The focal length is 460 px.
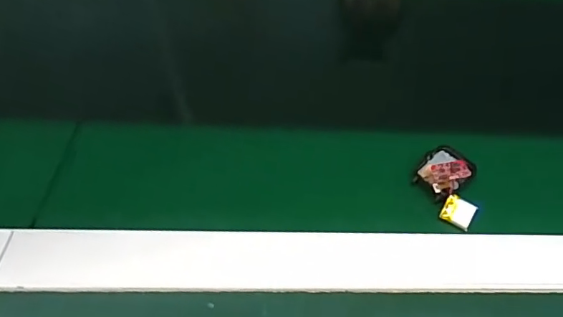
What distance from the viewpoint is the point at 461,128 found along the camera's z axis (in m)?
1.495

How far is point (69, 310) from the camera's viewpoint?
1.975 feet

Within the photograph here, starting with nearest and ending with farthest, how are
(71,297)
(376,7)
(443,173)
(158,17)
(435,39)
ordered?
(443,173) → (71,297) → (158,17) → (376,7) → (435,39)

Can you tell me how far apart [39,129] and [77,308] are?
0.350 m

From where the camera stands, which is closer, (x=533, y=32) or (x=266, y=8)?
(x=266, y=8)

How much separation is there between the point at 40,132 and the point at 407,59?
1141 millimetres

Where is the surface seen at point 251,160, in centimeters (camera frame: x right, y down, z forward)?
(-6.0, 0.3, 99.0)

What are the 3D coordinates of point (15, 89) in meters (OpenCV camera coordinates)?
(-0.411, -0.110, 0.796)

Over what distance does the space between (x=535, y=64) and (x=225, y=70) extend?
969 millimetres

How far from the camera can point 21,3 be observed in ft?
2.478

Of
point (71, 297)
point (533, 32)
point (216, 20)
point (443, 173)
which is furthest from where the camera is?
point (533, 32)

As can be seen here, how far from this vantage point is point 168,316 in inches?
26.34

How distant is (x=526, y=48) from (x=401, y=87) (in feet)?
1.443

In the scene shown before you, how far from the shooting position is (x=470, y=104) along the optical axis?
4.783 ft

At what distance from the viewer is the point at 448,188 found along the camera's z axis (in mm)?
332

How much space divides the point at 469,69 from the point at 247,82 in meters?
0.858

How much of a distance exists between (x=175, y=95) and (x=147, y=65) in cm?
7.2

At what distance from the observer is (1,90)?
78.9cm

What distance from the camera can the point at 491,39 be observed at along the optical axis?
136.7 centimetres

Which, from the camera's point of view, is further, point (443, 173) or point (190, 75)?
point (190, 75)

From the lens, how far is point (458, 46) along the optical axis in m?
1.448

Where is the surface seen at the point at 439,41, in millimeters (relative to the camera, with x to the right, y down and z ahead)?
(529, -394, 1482)

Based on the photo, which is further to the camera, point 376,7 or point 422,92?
point 422,92
